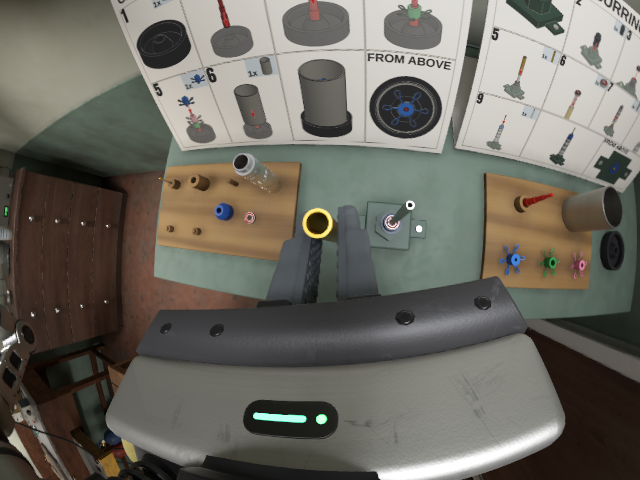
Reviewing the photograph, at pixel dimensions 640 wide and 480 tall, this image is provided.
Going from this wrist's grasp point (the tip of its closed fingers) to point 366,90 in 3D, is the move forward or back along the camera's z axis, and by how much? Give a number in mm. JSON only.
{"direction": "forward", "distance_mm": 110}

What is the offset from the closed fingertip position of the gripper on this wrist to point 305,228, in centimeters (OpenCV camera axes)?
(-1.2, 0.5, -4.5)

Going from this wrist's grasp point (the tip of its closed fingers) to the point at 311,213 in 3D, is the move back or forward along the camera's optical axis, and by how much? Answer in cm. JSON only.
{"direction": "back", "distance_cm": 4.5}

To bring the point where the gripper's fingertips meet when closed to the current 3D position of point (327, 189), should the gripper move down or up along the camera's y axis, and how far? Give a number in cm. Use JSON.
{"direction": "up", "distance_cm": 5.9}

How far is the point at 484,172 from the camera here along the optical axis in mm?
310

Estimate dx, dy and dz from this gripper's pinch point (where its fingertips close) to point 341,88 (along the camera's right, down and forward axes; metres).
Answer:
(0.019, -0.169, 0.113)

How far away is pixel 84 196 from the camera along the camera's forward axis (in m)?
1.063

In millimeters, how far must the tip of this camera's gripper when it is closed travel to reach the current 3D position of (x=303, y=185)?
214

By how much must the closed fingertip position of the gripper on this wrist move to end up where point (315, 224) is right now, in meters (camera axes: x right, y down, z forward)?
(-0.008, 0.003, -0.029)

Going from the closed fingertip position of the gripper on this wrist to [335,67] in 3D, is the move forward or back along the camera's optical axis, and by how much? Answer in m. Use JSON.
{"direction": "forward", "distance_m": 0.091}

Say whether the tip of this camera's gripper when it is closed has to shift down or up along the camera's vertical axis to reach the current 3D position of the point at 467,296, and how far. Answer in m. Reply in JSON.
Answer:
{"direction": "down", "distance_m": 0.025}

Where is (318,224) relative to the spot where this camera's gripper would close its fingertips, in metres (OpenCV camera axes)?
(-0.007, 0.002, -0.022)

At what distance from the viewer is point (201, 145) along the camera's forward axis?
0.374 meters

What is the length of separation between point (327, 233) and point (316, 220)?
0.017m

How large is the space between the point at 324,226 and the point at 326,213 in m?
0.042

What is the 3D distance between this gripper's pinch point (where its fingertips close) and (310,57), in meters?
0.212

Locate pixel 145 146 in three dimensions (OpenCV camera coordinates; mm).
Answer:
(-819, -439, 953)

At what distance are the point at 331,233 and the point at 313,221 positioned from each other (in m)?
0.010

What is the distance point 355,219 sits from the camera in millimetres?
129

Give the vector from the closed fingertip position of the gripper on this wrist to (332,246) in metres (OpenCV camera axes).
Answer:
(0.011, 0.019, 0.191)
